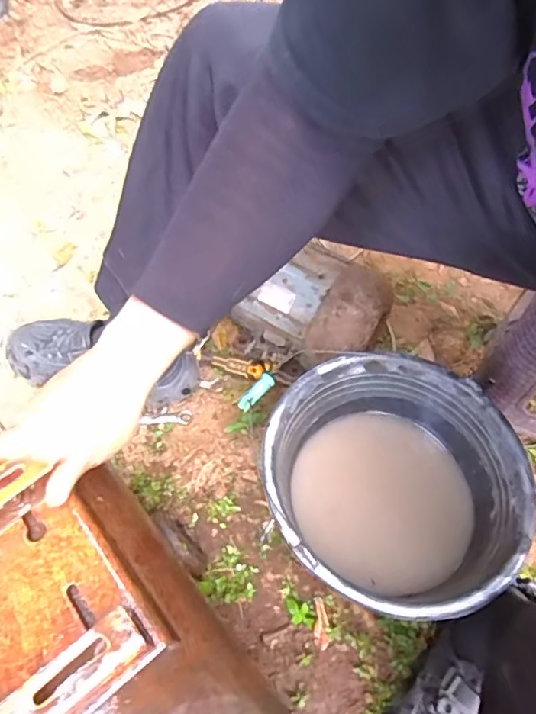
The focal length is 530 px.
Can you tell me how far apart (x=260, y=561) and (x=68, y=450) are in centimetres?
38.0

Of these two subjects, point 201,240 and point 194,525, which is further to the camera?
point 194,525

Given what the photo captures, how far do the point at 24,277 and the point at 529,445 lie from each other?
869 mm

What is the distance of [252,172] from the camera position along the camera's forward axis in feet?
1.141

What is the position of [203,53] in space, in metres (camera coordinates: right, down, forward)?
(-0.053, -0.250, 0.437)

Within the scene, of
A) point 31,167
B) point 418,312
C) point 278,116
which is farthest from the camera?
point 31,167

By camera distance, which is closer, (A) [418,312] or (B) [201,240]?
(B) [201,240]

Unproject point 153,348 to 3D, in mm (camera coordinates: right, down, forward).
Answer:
(-86, -6, 398)

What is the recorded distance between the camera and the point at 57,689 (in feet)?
1.116

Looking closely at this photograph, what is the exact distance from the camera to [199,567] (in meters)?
0.657

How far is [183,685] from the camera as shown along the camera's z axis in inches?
15.64

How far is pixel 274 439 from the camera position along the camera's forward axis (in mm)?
573

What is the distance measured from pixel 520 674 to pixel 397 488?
28.3cm

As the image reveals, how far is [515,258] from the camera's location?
1.617ft

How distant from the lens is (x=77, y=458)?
409 mm

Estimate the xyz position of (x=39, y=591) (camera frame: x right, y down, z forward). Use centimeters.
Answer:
(-17.3, 17.8, 40.2)

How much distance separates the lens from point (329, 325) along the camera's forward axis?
705 mm

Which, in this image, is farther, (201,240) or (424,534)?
(424,534)

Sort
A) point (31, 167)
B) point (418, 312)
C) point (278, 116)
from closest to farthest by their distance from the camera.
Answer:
point (278, 116) → point (418, 312) → point (31, 167)

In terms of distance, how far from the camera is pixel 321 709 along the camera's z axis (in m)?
0.614

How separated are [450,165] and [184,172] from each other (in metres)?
0.243

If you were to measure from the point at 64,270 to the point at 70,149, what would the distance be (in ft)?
1.081

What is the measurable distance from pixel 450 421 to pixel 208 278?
0.384 metres
